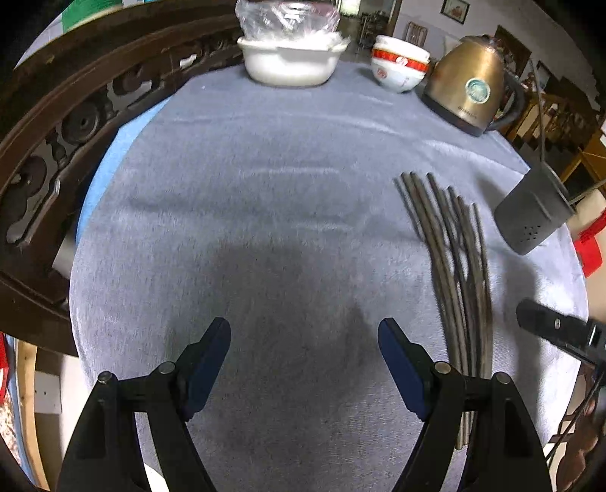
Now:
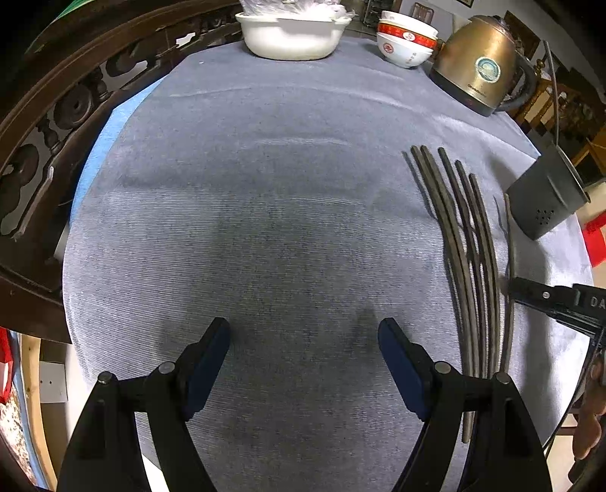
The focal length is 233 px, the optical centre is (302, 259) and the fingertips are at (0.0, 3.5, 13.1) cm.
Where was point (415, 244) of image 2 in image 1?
[404, 266]
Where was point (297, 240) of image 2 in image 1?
[294, 263]
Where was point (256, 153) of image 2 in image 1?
[256, 181]
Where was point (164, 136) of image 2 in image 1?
[169, 160]
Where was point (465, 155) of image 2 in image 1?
[454, 178]
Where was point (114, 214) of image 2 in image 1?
[122, 233]
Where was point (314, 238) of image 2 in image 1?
[310, 261]
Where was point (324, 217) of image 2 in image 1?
[319, 242]
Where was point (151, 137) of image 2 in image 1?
[156, 161]
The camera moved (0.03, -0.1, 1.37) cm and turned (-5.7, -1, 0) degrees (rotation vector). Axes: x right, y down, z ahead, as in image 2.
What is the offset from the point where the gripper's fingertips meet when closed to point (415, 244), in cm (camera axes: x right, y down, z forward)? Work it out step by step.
Match in image 1: (404, 266)
Lens distortion: small
Corrected for the turn = (404, 266) rotated by (5.7, 1, 0) degrees = (409, 243)
Parallax in x = 409 − 415 = -6 px, too small to triangulate
Depth by eye ≈ 15.3 cm
Right of the camera ≈ 8.1 cm
Down from the camera ≈ -1.1 cm
Offset = (right, down, depth) − fingertips = (8.1, -1.1, 15.3) − (0.0, 3.5, 13.1) = (8.1, -4.6, 2.2) cm
Would closing now pinch that exact spot? no
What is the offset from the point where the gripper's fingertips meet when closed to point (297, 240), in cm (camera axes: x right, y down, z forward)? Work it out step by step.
Match in image 1: (294, 263)
Lens distortion: small
Corrected for the turn = (294, 263) rotated by (5.7, 1, 0) degrees = (298, 240)
Parallax in x = 298 − 297 = 1 px, too small to triangulate
Depth by eye ≈ 14.6 cm
Right of the camera = (x − centre x) × depth / focal length = (297 − 302) × 14.6 / 233 = -0.3 cm
Down from the camera = (y − centre y) × depth / focal length = (240 − 259) × 14.6 / 233 = -1.2 cm
Offset = (right, down, depth) − fingertips = (-0.3, -1.2, 14.6) − (0.0, 3.5, 13.1) = (-0.3, -4.7, 1.5) cm
Would closing now pinch that exact spot? no
